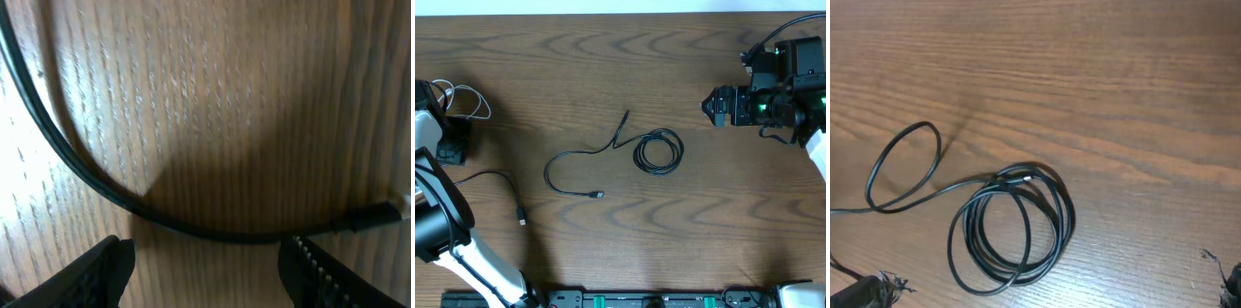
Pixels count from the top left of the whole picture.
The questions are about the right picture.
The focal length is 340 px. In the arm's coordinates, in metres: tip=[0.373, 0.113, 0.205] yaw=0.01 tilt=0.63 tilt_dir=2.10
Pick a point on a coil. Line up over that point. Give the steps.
Coil: pixel (1010, 231)
Going straight down, the gripper lands at: (1133, 248)
Error right in the picture ≈ -0.120 m
Error up in the picture ≈ 0.013 m
Picture right, in the arm's axes = (cos(yaw), sin(yaw)) = (cos(0.01), sin(0.01)) = (1.000, 0.010)
Picture up, in the arm's axes = (-sin(yaw), cos(yaw)) = (-0.010, 1.000)
Move = error right × picture right + error up × picture up = -0.120 × (1.000, 0.010) + 0.013 × (-0.010, 1.000) = (-0.120, 0.012) m
Target = tip + move = (0.373, 0.113) + (-0.120, 0.012) = (0.253, 0.125) m
Length of the move = √((-0.120)² + 0.012²) = 0.121 m
Lined up before the move (within 0.02 m)? 0.121 ≥ 0.02, so no
